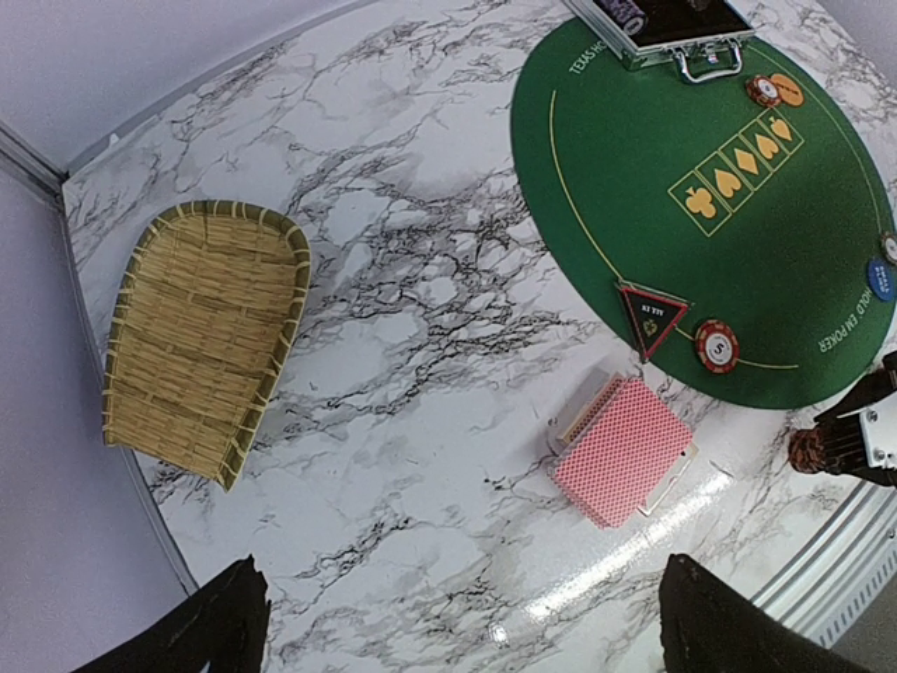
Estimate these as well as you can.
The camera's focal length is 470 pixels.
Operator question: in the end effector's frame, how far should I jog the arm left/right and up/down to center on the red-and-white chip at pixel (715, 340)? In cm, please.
right 20.8, down 5.3
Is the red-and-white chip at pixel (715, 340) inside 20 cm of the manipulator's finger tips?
No
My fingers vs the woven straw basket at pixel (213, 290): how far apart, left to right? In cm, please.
left 20.0
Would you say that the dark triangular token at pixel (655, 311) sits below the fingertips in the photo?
No
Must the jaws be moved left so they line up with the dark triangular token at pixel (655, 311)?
No
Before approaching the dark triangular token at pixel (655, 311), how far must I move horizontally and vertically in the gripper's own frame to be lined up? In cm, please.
right 15.6, down 3.6
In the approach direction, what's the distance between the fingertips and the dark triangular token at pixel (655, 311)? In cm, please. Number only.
27.2
